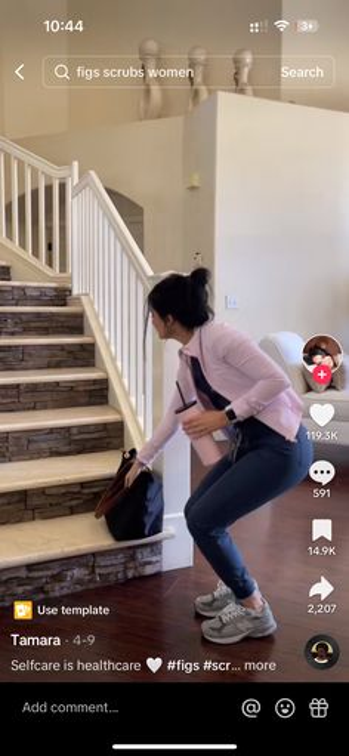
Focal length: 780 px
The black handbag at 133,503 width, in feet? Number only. 1.2
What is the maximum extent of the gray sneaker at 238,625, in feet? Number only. 0.8
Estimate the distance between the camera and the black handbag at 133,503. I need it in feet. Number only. 10.3
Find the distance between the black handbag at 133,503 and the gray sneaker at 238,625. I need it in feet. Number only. 2.2
